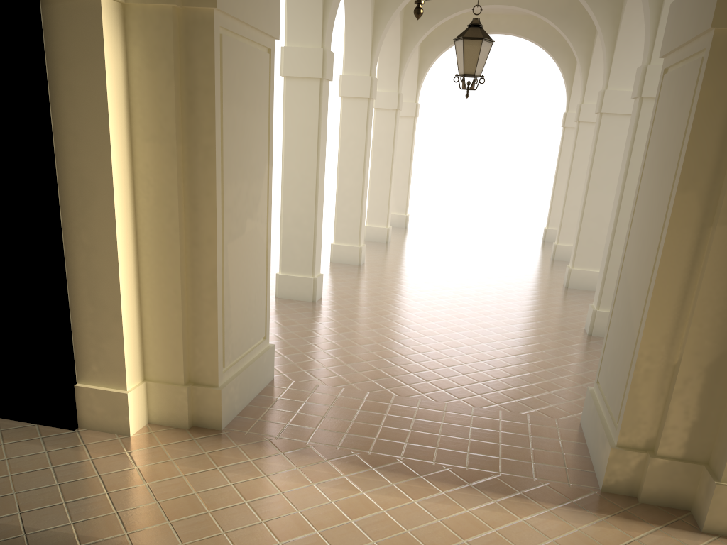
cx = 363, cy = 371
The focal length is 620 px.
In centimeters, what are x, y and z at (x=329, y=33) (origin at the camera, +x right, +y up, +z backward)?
(-53, 526, -968)

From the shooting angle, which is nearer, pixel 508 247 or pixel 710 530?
pixel 710 530

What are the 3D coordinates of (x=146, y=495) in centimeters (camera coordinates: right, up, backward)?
(-169, -96, -483)

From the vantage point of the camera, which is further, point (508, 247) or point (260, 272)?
point (508, 247)

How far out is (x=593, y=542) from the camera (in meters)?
4.66

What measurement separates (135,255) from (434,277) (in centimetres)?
902

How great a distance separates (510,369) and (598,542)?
3.83 metres

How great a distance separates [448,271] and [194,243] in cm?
975

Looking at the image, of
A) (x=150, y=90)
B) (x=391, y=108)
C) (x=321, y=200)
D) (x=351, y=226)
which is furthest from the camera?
(x=391, y=108)

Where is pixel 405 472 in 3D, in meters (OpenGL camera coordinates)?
(0.36, -0.88, -5.46)

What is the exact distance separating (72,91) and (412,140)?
17144mm

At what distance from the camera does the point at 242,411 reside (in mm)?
6402

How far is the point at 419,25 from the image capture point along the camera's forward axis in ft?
52.6

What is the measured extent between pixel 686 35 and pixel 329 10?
6239 millimetres

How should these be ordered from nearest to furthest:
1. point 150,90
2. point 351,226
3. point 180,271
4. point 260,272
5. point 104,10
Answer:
point 104,10, point 150,90, point 180,271, point 260,272, point 351,226

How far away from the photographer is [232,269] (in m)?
5.82

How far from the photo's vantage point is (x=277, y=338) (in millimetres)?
8779

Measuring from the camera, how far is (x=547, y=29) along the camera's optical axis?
18.8 metres

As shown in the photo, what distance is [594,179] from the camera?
1285cm

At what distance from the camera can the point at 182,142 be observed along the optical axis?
5.18 meters

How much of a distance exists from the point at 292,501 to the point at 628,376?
297 cm

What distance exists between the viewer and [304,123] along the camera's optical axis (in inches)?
392

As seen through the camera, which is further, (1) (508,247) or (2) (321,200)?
(1) (508,247)
